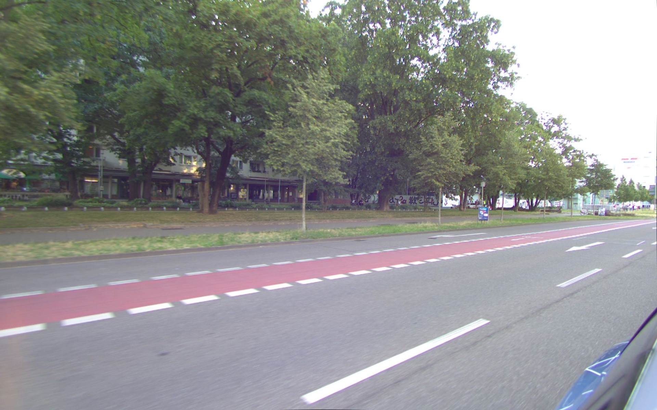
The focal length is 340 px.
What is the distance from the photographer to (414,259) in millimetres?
9070

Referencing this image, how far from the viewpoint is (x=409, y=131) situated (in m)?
23.2

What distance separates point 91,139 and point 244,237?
3374 cm

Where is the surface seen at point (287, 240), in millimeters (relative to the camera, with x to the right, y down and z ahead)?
(-1314, 1368, 12368)

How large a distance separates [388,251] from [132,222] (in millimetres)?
11512

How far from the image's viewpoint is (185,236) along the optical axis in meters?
12.4

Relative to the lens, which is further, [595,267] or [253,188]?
[253,188]

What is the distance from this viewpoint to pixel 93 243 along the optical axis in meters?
10.2

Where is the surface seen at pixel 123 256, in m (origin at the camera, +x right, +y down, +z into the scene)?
(-5.27, 1.41, 8.94)

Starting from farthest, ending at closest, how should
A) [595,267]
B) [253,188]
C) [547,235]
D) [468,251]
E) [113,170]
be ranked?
1. [253,188]
2. [113,170]
3. [547,235]
4. [468,251]
5. [595,267]

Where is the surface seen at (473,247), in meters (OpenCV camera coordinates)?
(5.06, 1.52, 11.48)

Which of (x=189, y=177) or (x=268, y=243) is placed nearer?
(x=268, y=243)

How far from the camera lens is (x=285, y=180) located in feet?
203

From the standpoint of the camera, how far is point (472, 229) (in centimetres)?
1984

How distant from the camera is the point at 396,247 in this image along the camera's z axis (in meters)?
11.3

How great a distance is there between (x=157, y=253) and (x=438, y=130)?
18.0 meters

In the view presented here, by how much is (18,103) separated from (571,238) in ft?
66.5

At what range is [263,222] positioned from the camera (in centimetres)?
1805

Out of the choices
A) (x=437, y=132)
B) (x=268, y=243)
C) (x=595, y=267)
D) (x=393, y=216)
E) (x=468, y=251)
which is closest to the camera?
(x=595, y=267)

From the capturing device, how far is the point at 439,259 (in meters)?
9.02

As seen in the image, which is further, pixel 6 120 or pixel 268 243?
pixel 268 243

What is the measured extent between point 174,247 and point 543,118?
5550 cm

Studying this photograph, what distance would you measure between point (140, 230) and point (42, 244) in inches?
150
